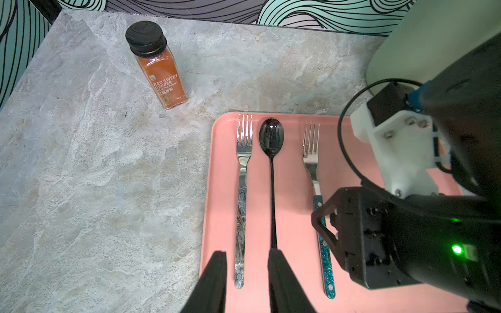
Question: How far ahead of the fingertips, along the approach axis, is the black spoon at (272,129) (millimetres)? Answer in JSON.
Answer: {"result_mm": 196}

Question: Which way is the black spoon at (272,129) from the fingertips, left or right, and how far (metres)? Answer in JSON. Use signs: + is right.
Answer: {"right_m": 0.037}

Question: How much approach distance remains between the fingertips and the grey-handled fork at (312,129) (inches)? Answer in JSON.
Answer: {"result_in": 8.7}

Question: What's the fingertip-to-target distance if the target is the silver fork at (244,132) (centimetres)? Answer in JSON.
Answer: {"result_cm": 20.7}

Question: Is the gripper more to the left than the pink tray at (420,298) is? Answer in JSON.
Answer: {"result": true}

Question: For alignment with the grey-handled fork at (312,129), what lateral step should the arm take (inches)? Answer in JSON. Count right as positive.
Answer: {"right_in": 4.3}

